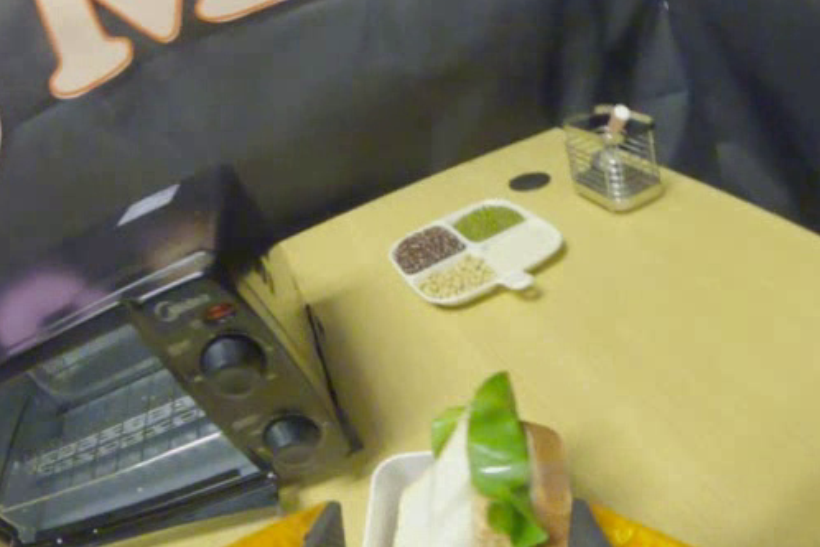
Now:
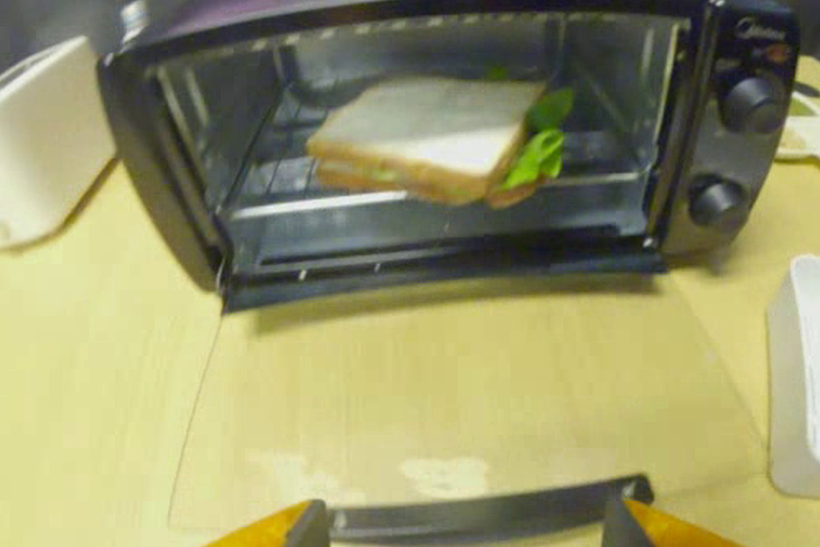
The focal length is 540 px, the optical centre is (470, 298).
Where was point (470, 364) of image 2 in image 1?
out of view
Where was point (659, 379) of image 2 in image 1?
out of view
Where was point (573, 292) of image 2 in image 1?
[225, 529]
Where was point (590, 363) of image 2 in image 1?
out of view
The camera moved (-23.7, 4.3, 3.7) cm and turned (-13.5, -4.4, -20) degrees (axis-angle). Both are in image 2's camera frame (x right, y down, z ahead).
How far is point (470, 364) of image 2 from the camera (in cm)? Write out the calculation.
Match in image 1: out of view, so can't triangulate
Depth by eye ≈ 27.1 cm
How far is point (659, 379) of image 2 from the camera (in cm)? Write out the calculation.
Match in image 1: out of view, so can't triangulate
Depth by eye ≈ 25.8 cm
